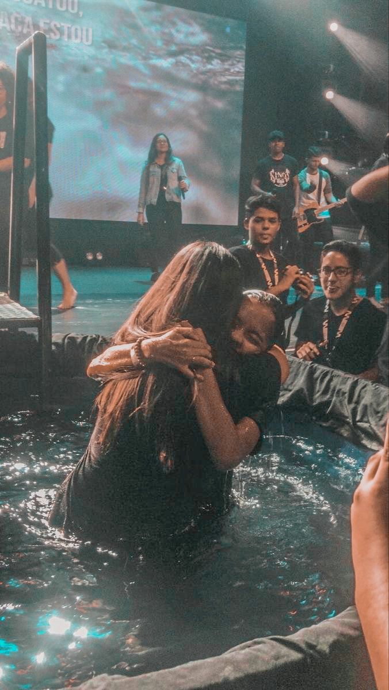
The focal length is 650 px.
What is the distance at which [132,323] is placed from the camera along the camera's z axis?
2078 millimetres

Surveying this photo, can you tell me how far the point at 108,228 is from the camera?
11906mm

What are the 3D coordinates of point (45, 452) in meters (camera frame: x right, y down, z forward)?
(-0.83, 0.60, 3.61)

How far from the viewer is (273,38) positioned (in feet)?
39.7

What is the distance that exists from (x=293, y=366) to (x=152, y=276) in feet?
20.6

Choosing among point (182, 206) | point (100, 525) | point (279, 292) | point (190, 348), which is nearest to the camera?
point (190, 348)

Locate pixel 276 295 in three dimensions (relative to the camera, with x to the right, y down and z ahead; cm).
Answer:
(52, -31, 409)

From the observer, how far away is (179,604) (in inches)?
82.4

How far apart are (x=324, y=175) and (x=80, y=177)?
13.2 feet

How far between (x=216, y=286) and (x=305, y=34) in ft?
39.5

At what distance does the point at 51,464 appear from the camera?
3432 mm

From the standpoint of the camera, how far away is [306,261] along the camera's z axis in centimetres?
935

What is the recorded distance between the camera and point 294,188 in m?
9.38

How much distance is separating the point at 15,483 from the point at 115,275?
802cm

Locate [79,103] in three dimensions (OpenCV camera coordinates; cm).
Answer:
(-186, -390, 1048)

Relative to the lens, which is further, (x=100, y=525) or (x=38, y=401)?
(x=38, y=401)

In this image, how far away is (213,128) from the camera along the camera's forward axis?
11609 millimetres

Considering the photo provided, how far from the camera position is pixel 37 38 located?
377cm

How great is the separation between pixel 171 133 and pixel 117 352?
390 inches

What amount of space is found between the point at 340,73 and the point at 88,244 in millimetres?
6069

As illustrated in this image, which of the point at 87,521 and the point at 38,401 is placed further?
the point at 38,401

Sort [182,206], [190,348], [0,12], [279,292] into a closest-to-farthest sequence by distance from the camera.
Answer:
[190,348] → [279,292] → [0,12] → [182,206]

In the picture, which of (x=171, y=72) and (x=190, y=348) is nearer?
(x=190, y=348)
